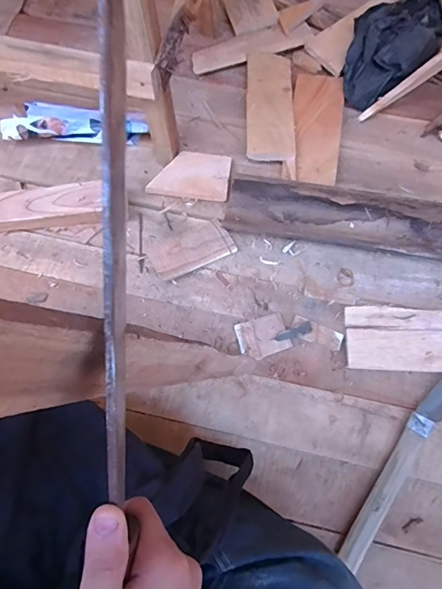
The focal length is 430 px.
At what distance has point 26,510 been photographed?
1.194 feet

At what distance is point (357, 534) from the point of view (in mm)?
544

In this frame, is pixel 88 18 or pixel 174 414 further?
pixel 88 18

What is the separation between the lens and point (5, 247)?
714 millimetres

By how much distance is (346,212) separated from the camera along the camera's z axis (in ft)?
2.383

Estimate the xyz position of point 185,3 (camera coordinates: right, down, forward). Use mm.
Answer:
(-54, -440, 667)

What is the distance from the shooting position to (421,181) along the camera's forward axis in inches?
31.53

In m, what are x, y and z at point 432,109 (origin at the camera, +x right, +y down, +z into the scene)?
(0.418, -0.365, 0.880)

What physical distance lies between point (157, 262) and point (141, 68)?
10.95 inches

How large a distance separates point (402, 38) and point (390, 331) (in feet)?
1.784

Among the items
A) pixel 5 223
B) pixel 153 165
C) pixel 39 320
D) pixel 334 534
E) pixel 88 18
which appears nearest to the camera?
pixel 39 320

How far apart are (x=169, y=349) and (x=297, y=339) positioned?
1.251 ft

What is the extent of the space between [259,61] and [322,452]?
0.734 metres

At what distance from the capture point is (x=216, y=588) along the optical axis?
1.230 ft

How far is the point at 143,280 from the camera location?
702 millimetres

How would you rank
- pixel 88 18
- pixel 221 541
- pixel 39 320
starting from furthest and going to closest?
pixel 88 18
pixel 221 541
pixel 39 320

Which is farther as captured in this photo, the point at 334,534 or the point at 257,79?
the point at 257,79

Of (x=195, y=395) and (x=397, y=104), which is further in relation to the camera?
(x=397, y=104)

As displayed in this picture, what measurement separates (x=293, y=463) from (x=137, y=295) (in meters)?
0.346

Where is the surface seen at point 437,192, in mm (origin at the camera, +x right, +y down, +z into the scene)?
(387, -182, 791)

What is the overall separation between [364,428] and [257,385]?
0.529 feet

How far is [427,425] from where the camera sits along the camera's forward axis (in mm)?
599

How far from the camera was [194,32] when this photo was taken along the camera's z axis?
2.985ft
